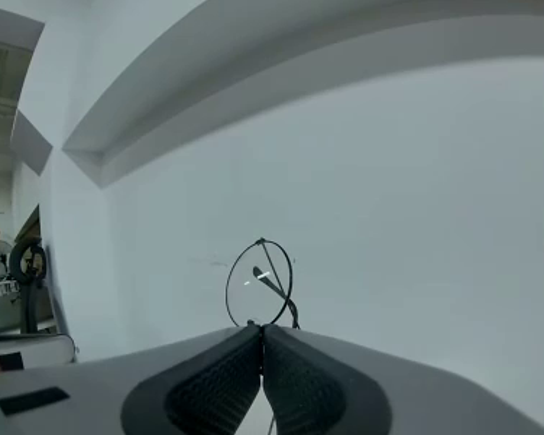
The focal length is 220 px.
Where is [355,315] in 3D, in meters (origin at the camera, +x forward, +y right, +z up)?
(0.322, 0.135, -0.158)

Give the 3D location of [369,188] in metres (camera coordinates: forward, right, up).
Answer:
(0.309, 0.145, 0.044)

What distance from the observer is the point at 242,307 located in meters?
0.416

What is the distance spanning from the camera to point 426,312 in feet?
0.899

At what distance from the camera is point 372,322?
310mm

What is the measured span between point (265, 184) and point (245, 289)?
8.15 inches

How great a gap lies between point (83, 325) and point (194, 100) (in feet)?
2.654

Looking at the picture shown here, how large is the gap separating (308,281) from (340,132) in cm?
24.7

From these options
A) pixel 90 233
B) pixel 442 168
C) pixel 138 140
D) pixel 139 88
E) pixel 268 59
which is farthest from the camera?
pixel 90 233

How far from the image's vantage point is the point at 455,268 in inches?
10.10

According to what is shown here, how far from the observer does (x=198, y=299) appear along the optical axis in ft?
1.548

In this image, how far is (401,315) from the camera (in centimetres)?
29.0

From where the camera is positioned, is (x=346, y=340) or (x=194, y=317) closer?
(x=346, y=340)

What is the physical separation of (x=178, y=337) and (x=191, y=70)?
2.167 ft

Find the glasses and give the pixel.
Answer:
(259, 281)

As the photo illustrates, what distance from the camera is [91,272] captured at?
0.624m

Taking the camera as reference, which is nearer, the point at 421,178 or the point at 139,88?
the point at 421,178

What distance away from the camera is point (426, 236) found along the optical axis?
275mm
